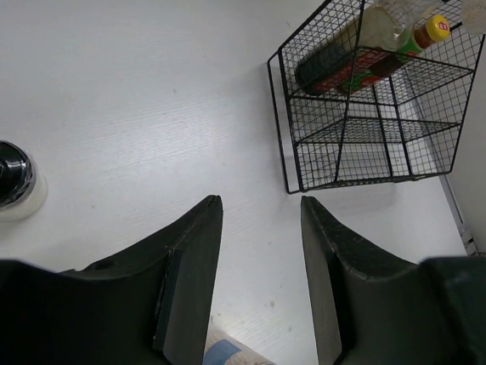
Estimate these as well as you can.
[request] How far must the jaws travel forward to reach the level of the black-capped jar near <11, 180>?
[reply] About 72 mm.
[request] Looking at the image, does the black-capped jar near <11, 180> sit to the right of the end effector?
[reply] No.
